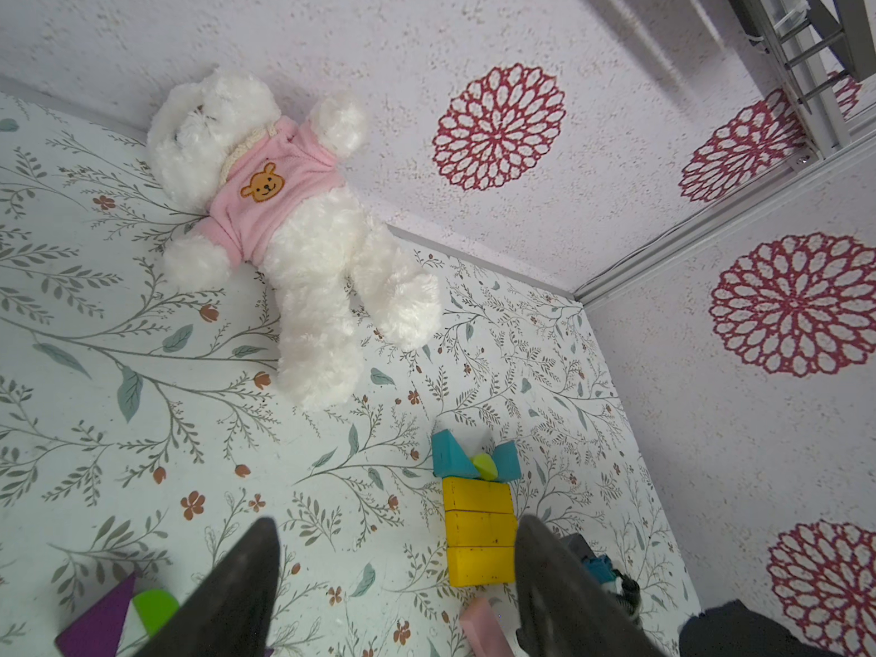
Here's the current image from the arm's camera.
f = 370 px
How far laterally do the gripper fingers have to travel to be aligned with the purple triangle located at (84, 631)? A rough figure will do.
0.17 meters to the left.
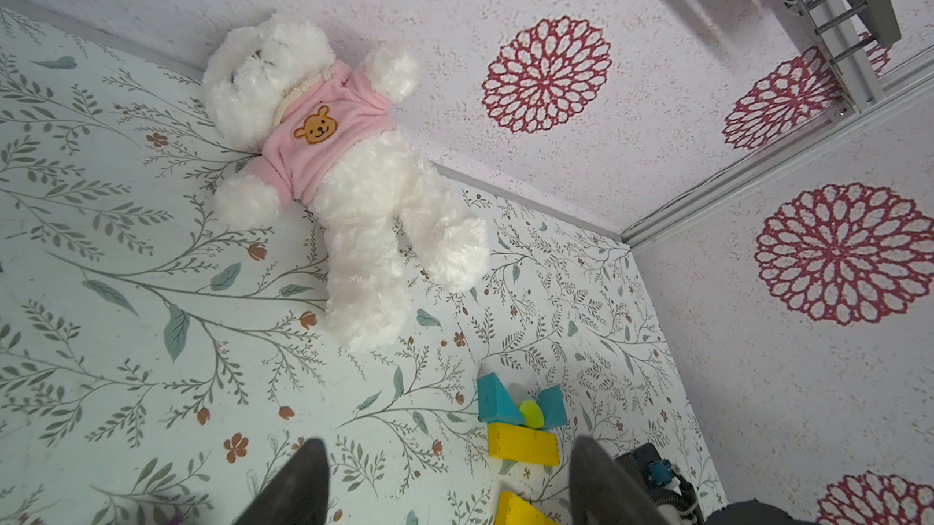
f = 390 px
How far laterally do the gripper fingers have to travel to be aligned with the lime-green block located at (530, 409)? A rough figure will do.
0.08 meters to the right.
